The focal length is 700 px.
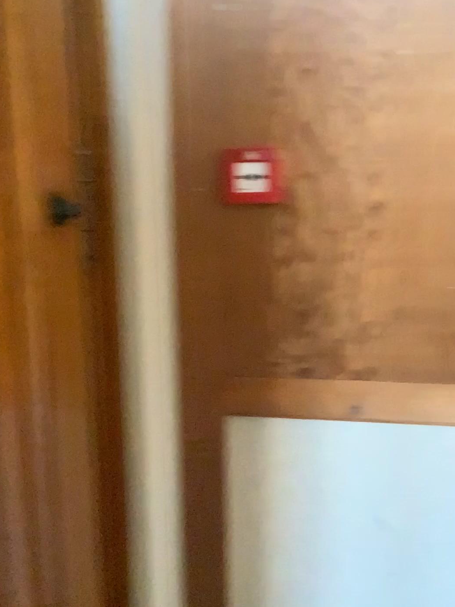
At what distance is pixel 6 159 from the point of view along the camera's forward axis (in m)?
1.03

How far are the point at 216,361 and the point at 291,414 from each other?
24 cm

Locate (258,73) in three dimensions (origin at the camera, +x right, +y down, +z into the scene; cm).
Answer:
(7, -54, 161)

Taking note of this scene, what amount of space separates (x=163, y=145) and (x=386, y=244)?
57 centimetres

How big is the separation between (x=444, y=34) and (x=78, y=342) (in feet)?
3.44

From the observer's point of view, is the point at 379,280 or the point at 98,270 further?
the point at 379,280

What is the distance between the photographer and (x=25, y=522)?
3.79 feet

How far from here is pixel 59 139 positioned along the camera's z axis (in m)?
1.22

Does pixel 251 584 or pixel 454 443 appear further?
pixel 251 584

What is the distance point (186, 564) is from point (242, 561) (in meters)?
0.15

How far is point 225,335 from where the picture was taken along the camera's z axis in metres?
1.77

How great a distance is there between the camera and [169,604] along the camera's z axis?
1.87 meters

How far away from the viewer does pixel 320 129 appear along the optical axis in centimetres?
162

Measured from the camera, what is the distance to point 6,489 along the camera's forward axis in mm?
1079

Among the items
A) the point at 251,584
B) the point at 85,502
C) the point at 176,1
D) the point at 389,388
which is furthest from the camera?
the point at 251,584

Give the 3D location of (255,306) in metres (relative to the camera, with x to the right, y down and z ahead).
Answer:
(0.07, 0.01, 1.74)

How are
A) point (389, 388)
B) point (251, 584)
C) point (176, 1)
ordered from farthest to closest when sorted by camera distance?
point (251, 584) > point (389, 388) > point (176, 1)

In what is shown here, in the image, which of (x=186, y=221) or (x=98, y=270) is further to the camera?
(x=186, y=221)

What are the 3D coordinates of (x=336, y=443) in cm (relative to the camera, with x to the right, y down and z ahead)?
(28, 36, 182)

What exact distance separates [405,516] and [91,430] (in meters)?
0.88

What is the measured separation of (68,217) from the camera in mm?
1302

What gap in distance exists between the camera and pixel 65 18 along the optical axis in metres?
1.29

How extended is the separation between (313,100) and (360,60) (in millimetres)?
133
